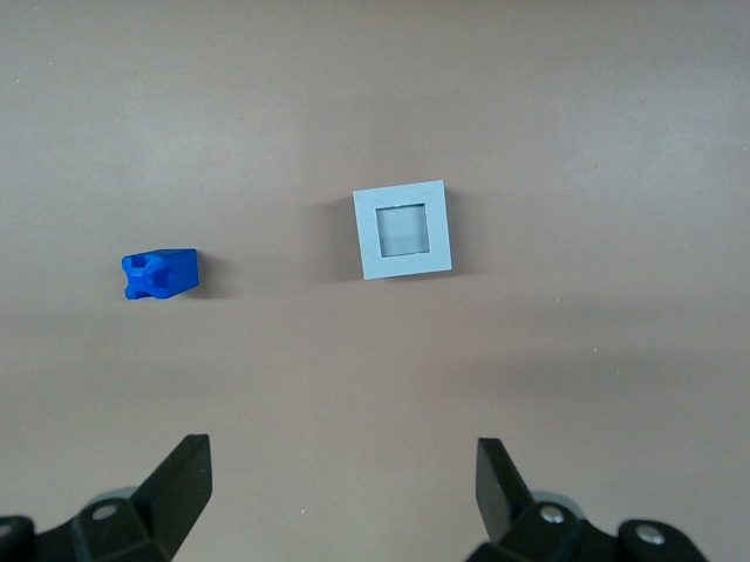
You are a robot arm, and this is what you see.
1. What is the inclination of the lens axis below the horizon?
81 deg
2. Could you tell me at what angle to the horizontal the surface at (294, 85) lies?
0 deg
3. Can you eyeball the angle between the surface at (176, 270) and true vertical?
2 deg
